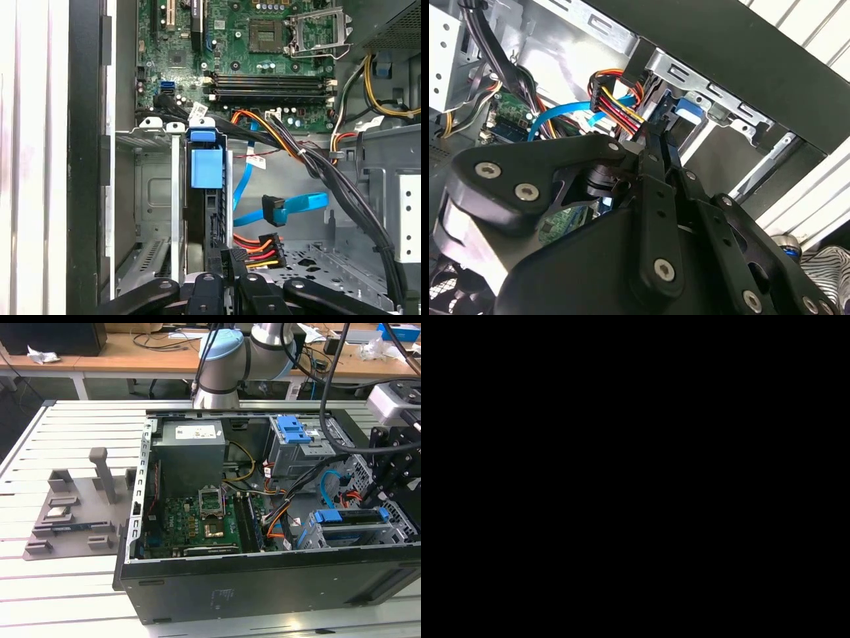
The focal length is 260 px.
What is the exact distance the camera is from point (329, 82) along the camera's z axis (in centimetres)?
30.8

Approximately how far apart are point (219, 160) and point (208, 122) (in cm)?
2.6

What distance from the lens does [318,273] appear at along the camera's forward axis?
0.845 feet

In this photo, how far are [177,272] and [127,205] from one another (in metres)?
0.129

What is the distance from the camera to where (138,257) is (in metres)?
0.249

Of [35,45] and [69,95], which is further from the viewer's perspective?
[35,45]

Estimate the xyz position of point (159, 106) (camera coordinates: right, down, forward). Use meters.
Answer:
(-0.054, -0.059, 0.283)

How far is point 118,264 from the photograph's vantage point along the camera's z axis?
23.1 centimetres

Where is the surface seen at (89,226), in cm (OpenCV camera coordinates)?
(-7.2, 4.0, 15.6)

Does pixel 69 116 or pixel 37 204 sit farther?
pixel 37 204

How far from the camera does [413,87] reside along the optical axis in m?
0.334

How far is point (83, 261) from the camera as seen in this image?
0.155m

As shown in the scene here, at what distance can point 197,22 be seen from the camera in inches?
9.85

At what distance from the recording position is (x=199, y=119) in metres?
0.175

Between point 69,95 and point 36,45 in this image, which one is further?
point 36,45

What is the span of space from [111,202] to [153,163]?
165 millimetres

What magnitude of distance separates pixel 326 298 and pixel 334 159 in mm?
233

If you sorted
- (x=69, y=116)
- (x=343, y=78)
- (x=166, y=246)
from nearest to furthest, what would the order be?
(x=69, y=116) < (x=166, y=246) < (x=343, y=78)

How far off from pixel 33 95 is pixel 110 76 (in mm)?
232

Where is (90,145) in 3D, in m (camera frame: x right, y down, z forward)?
(-0.071, -0.009, 0.157)

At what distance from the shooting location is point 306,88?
0.318 m

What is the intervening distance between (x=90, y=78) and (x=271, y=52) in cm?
23.7

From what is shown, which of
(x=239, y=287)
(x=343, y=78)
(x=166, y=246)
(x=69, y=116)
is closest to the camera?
(x=239, y=287)
